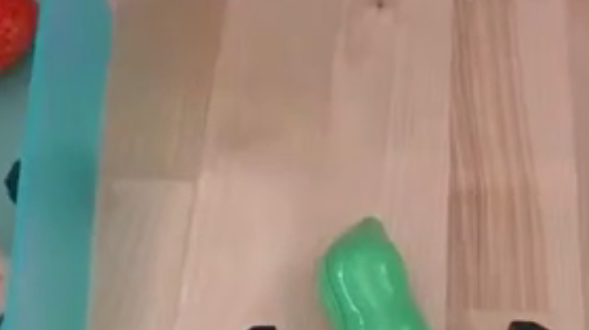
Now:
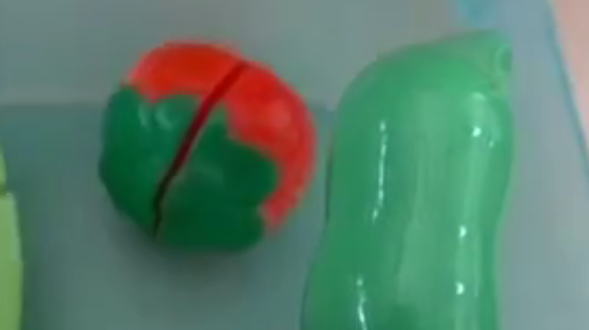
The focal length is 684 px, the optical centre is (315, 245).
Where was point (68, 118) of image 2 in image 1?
out of view
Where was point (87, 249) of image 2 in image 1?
out of view
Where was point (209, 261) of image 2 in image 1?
out of view
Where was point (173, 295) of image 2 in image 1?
out of view
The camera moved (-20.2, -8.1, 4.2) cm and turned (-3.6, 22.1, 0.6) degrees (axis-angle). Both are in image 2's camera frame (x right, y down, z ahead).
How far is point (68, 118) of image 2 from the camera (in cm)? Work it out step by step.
Match in image 1: out of view, so can't triangulate
Depth by eye ≈ 16.0 cm
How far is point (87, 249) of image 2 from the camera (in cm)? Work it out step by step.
Match in image 1: out of view, so can't triangulate
Depth by eye ≈ 15.2 cm
